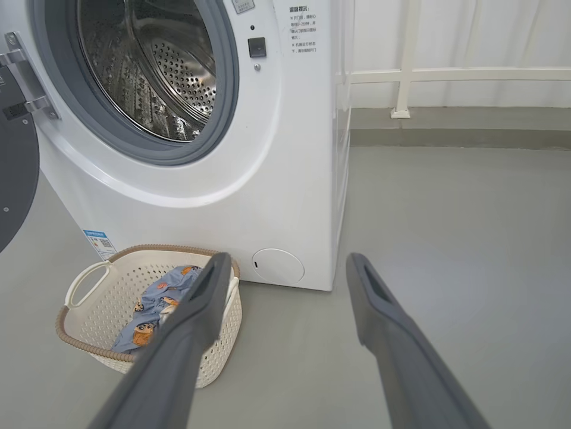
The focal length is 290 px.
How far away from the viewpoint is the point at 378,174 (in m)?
0.933

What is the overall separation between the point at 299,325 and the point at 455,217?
47.6cm

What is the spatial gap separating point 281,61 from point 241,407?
1.553 feet

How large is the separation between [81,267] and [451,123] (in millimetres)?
1221

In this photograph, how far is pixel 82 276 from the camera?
484mm

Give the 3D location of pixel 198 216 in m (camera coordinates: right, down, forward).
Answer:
(-0.152, 0.004, 0.515)

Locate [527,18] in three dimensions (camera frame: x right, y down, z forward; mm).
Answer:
(744, -603, 886)

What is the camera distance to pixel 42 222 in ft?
2.983

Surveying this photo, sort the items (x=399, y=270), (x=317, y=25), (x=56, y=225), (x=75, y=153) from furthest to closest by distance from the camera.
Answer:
(x=56, y=225), (x=399, y=270), (x=75, y=153), (x=317, y=25)

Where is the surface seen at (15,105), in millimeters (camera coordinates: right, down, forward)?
(-399, -161, 413)

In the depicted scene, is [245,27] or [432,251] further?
[432,251]

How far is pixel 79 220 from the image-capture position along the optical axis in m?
0.610

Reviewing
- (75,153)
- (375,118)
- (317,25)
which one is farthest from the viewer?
(375,118)

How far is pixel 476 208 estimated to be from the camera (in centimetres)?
75.0

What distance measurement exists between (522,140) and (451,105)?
0.968 feet

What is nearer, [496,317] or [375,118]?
[496,317]

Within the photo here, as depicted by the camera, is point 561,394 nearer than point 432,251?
Yes

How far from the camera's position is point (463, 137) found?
3.332ft

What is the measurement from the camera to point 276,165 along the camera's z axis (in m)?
0.415

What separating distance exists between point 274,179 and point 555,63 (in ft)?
3.611

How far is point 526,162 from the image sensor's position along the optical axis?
0.903 metres

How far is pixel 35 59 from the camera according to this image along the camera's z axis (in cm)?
41.0

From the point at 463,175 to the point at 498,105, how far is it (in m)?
0.474
